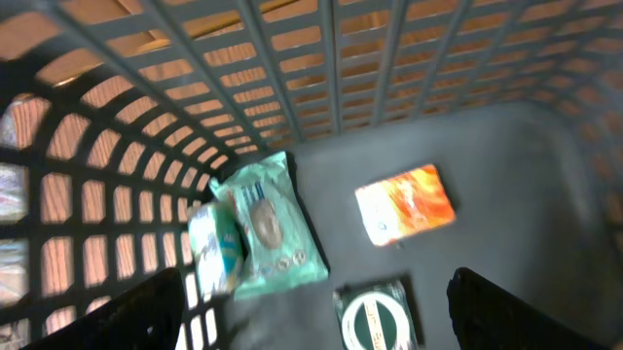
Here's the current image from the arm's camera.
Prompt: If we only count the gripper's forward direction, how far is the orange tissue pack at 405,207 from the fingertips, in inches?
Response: 6.8 inches

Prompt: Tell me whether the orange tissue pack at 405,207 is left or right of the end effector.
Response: right

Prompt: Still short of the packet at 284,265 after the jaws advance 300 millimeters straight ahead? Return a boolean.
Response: false

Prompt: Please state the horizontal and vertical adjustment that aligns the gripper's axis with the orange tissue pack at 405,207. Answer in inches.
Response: right by 3.3 inches, down by 3.1 inches

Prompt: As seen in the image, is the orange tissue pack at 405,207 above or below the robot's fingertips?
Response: above

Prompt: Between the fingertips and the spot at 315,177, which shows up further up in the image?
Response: the spot at 315,177

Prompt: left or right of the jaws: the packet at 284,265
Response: left

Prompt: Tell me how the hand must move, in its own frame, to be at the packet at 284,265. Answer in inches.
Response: left by 1.0 inches, down by 4.8 inches, forward by 5.6 inches

